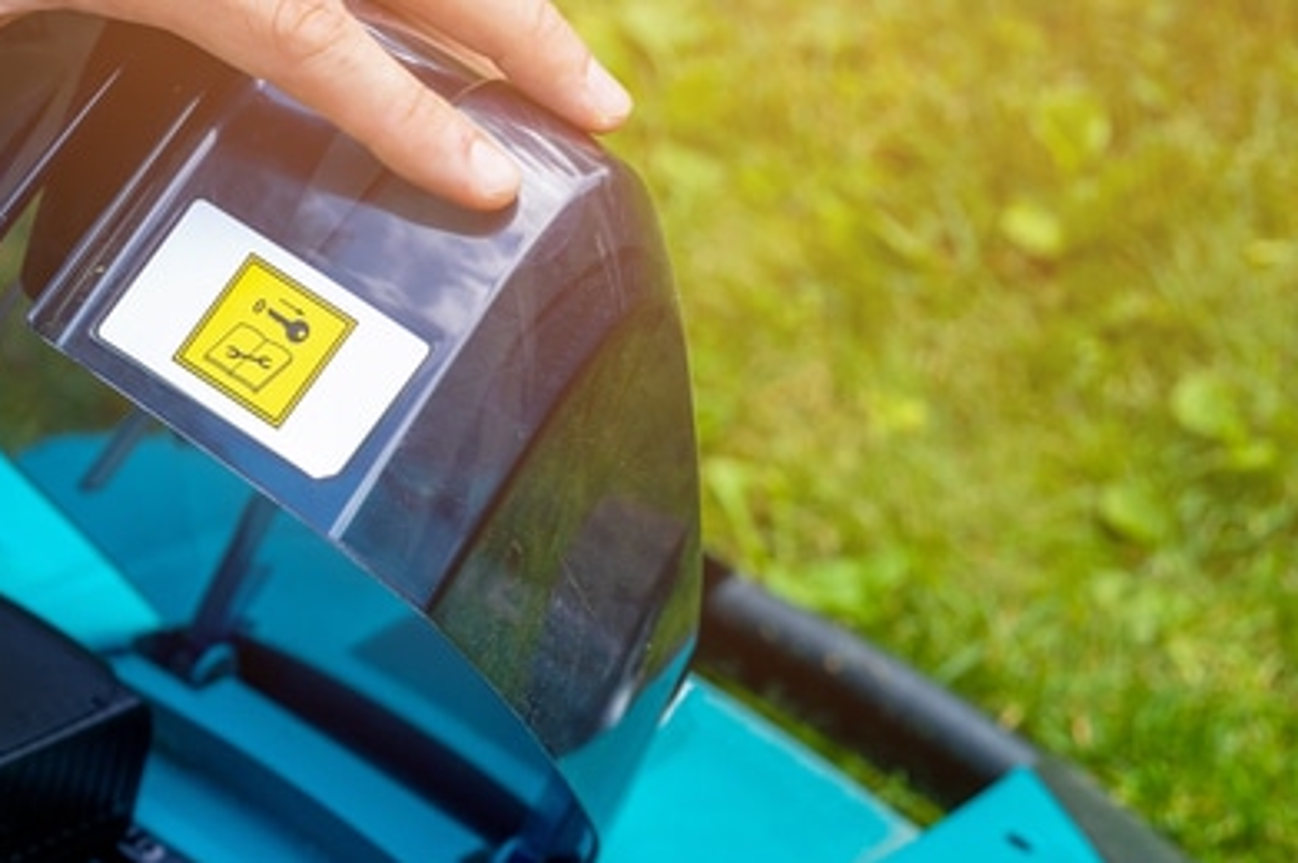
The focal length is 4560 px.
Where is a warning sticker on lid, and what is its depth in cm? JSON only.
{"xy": [263, 340], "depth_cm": 99.7}
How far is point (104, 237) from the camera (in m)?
1.02
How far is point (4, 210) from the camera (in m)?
1.03
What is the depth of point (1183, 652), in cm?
149.0
